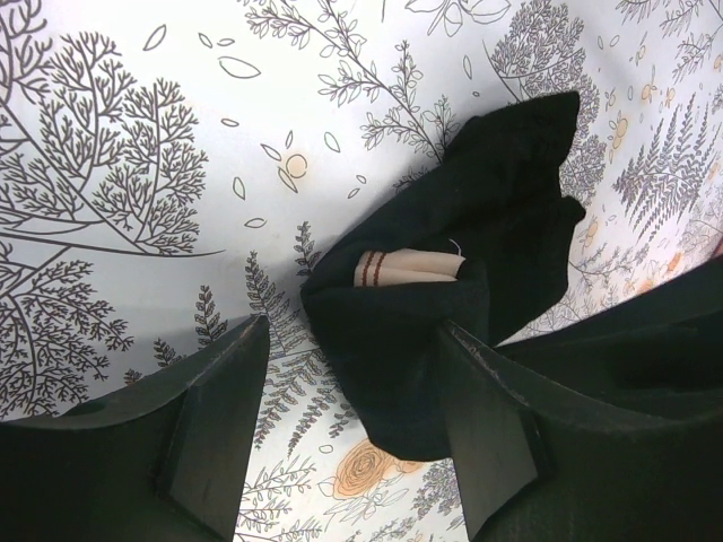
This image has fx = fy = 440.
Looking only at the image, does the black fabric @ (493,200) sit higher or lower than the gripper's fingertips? In the image, the black fabric @ (493,200) appears higher than the gripper's fingertips.
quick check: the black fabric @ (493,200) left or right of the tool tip Pretty sure it's right.
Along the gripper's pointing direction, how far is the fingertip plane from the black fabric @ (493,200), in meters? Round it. The black fabric @ (493,200): 0.05 meters.
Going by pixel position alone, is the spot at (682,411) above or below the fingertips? In the image, the spot at (682,411) is below the fingertips.
